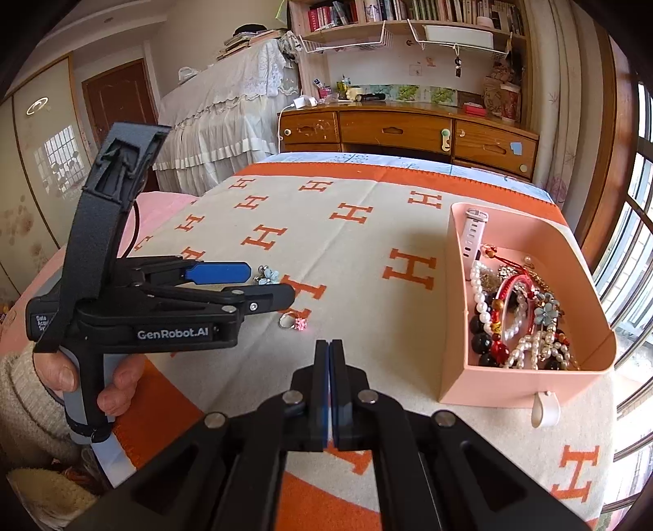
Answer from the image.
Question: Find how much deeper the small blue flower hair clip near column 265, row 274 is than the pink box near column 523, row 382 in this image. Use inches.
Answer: My estimate is 5.2 in.

